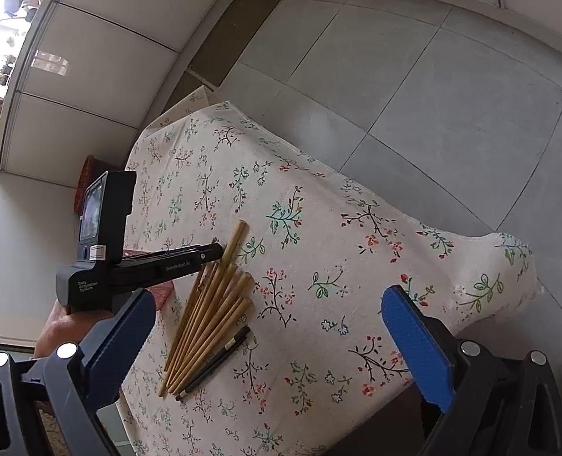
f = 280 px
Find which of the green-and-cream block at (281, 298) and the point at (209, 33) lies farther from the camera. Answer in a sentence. I can't answer that: there isn't a green-and-cream block in the photo.
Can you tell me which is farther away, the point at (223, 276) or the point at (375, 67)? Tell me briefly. The point at (375, 67), by depth.
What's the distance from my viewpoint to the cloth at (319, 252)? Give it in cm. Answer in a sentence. It's about 23.2 cm away.
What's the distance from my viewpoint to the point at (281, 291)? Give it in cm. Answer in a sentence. It's 25.2 cm away.
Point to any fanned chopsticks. (211, 313)
